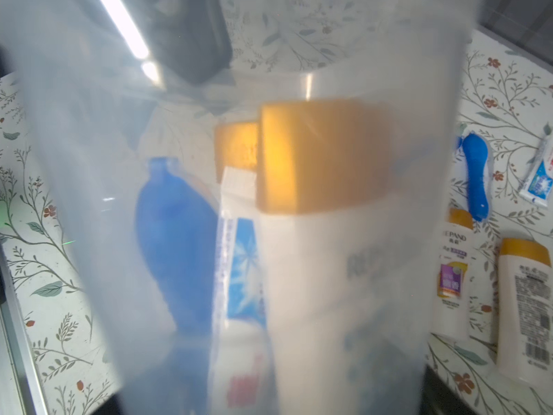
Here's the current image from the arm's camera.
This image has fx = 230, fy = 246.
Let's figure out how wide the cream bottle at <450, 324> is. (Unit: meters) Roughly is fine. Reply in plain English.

To grasp the cream bottle at <450, 324>, the gripper must open about 0.03 m.

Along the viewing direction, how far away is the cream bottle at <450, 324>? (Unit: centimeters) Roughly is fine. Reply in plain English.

In this image, the depth of the cream bottle at <450, 324> is roughly 21 cm.

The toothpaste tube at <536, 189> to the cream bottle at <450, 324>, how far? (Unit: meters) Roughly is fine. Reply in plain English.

Straight-line distance, the toothpaste tube at <536, 189> to the cream bottle at <450, 324>: 0.19 m.

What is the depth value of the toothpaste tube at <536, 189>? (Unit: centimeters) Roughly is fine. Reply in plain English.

Seen from the camera, the toothpaste tube at <536, 189> lies at a depth of 26 cm.

